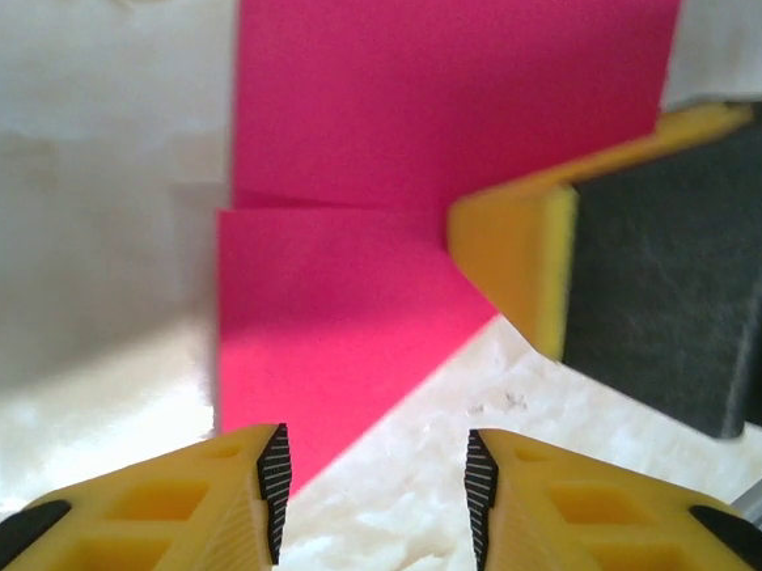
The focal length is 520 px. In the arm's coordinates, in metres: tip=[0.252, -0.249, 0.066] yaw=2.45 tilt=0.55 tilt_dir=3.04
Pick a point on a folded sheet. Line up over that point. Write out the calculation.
Folded sheet: pixel (358, 286)
Where the gripper would land: (292, 363)
Offset right in the picture ≈ 0.018 m
Offset up in the picture ≈ 0.020 m
Picture right, in the arm's axes = (cos(yaw), sin(yaw)) = (cos(2.45), sin(2.45)) = (-0.770, 0.638)
Picture up, in the arm's axes = (-sin(yaw), cos(yaw)) = (-0.638, -0.770)
Move = offset right · picture right + offset up · picture up = 0.018 · (-0.770, 0.638) + 0.020 · (-0.638, -0.770) = (-0.027, -0.004) m
Target = tip + move = (0.252, -0.249) + (-0.027, -0.004) = (0.225, -0.253) m
Length of the move = √((-0.027)² + (-0.004)²) = 0.027 m
Lined up before the move (within 0.02 m)? 0.027 ≥ 0.02, so no
